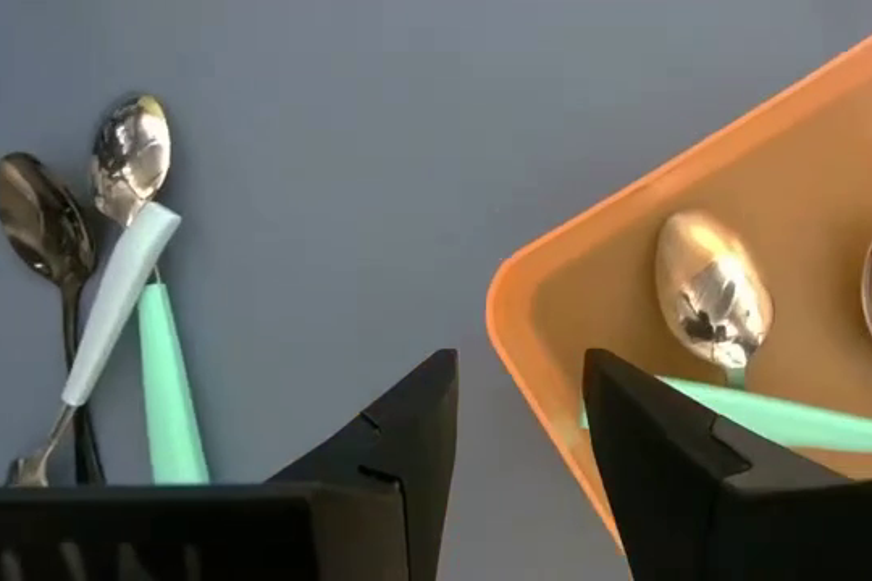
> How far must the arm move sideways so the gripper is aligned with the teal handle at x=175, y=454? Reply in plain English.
The side offset from the fingertips to the teal handle at x=175, y=454 works out to 0.134 m left.
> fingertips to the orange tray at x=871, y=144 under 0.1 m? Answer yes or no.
no
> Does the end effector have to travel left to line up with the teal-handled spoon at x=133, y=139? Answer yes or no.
yes
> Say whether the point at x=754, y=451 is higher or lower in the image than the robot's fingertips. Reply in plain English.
In the image, the point at x=754, y=451 appears lower than the robot's fingertips.
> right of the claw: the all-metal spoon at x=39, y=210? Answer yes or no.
no
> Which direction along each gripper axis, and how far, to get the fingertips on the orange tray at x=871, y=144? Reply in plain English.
The fingertips will meet the orange tray at x=871, y=144 after a gripper-frame move of 0.134 m right, 0.039 m up and 0.106 m forward.
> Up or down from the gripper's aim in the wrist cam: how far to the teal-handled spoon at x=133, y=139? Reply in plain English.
In gripper coordinates, the vertical delta from the gripper's pointing axis to the teal-handled spoon at x=133, y=139 is 0.039 m up.
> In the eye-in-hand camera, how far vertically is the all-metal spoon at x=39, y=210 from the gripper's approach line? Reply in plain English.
In the wrist camera image, the vertical offset of the all-metal spoon at x=39, y=210 from the gripper's pointing line is 0.012 m up.
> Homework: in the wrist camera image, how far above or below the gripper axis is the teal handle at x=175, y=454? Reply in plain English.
In the tool frame, the up-or-down offset from the tool line to the teal handle at x=175, y=454 is 0.078 m down.
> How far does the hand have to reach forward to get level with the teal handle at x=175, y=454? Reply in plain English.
Only counting the approach direction, the teal handle at x=175, y=454 is forward of the fingertip plane by 0.076 m.
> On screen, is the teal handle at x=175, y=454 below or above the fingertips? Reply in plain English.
In the photo, the teal handle at x=175, y=454 is below the fingertips.
